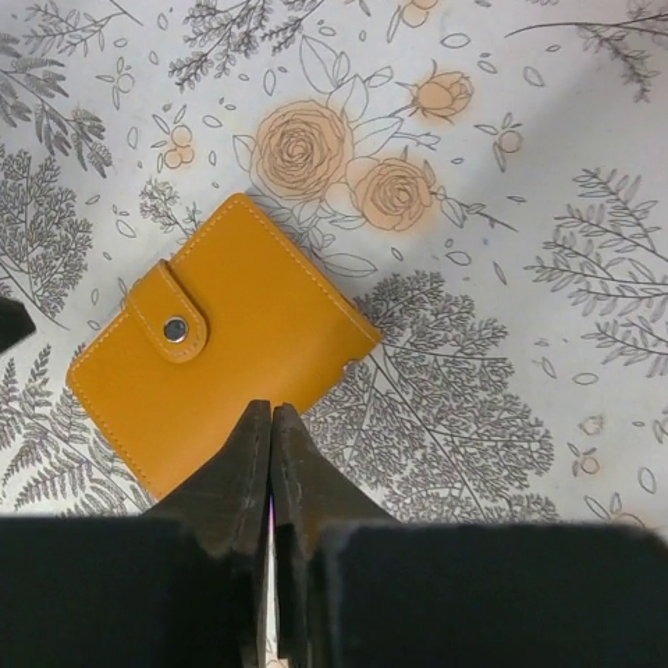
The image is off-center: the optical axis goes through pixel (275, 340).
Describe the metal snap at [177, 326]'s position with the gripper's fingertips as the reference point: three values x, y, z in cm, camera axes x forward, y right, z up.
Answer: (7.4, -3.6, 2.4)
